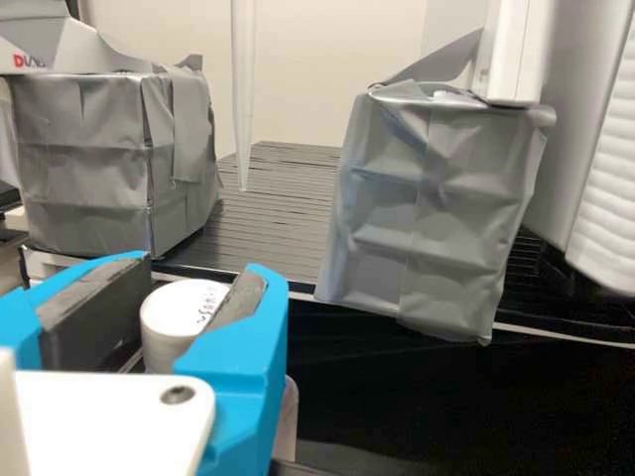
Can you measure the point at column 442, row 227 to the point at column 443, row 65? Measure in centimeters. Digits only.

10.1

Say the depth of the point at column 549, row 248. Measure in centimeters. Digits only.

23.6

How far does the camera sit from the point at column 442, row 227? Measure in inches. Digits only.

8.2

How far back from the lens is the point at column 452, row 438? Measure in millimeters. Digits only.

380

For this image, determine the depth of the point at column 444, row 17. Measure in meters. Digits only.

0.409

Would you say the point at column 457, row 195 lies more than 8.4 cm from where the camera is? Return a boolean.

True

